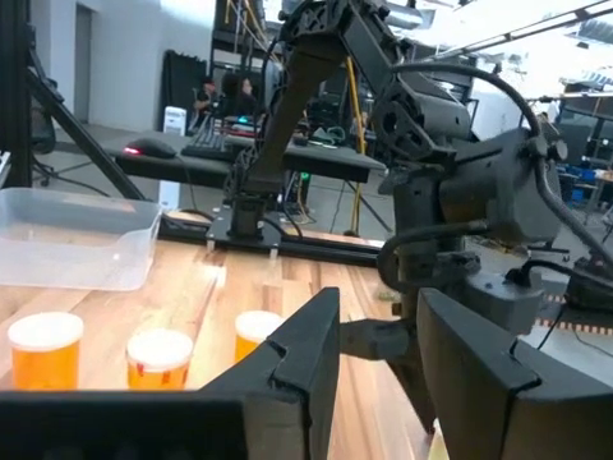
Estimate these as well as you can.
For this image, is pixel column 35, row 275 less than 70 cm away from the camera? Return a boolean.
true

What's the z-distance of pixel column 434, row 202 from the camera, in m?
~0.310 m

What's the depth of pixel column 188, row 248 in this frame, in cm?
~67.2 cm

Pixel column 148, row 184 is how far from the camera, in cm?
~108.9 cm

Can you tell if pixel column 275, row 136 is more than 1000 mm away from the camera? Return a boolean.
false

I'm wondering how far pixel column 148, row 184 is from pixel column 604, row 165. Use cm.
~496.1 cm

